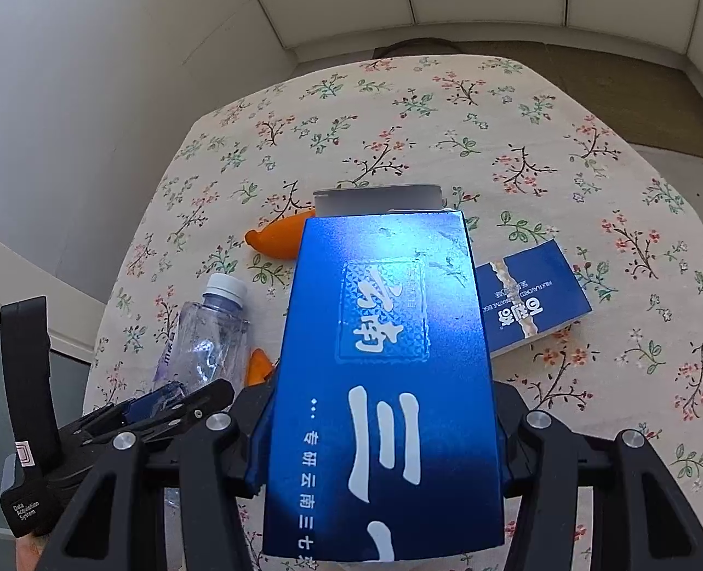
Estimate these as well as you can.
Am I right that the spot at (246,17) is closer to the camera than the spot at (334,342), or not? Reply YES or NO.
NO

Which sits closer to the camera, the spot at (386,124) or the spot at (224,289), in this frame?
the spot at (224,289)

Compute the norm of the vector from the spot at (246,17) to the spot at (556,184). Answer in metres.
0.863m

As seen in the photo, which lies farther from the camera: the spot at (434,363) or the spot at (228,227)?
the spot at (228,227)

